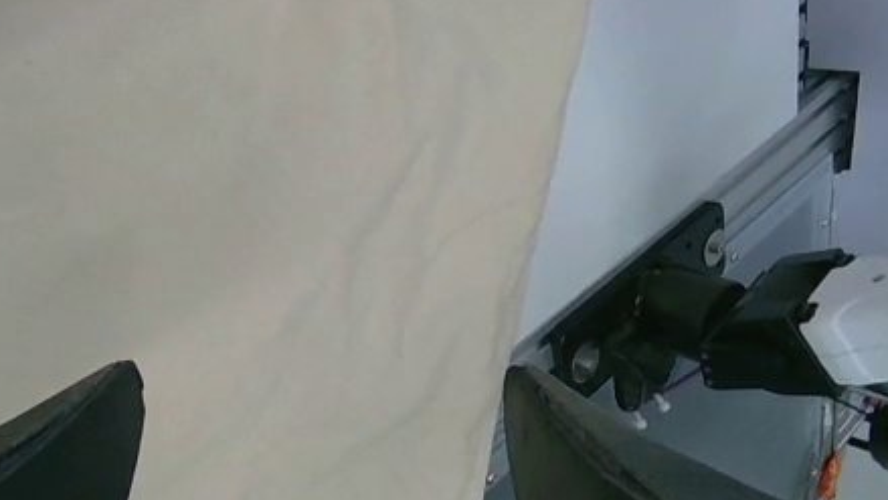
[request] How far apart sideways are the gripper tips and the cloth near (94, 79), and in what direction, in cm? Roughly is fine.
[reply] It comes to 10 centimetres left.
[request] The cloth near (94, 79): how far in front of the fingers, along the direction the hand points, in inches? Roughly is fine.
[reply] The cloth near (94, 79): 7 inches.
